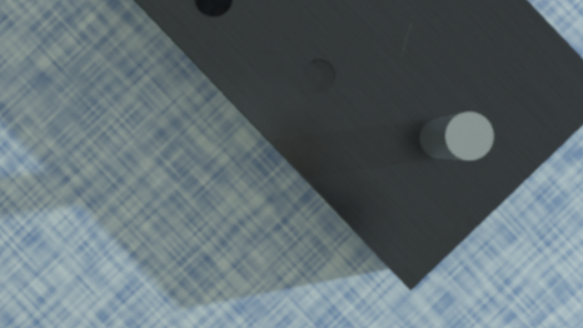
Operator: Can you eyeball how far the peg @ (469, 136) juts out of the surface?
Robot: 5.8 cm
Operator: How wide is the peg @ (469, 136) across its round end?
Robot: 1.6 cm
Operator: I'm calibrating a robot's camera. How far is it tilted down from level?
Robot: 89°
